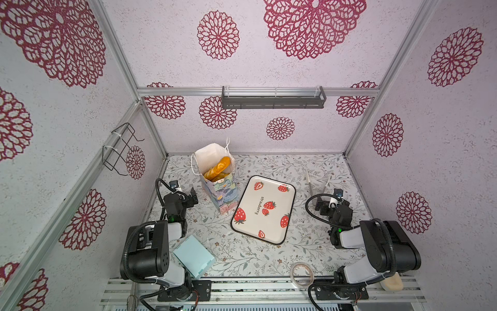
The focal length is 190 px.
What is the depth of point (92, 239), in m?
0.70
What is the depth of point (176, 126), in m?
1.12
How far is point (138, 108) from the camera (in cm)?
92.9
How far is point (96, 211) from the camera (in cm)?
72.4
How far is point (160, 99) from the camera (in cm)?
99.5
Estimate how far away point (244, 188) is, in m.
1.07
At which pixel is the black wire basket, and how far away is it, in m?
(116, 161), 0.761 m
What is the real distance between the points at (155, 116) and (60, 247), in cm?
72.2
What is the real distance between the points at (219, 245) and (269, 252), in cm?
22.8
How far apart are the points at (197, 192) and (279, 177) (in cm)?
47.3
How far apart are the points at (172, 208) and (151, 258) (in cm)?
27.2
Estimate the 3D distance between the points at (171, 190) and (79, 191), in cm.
28.1
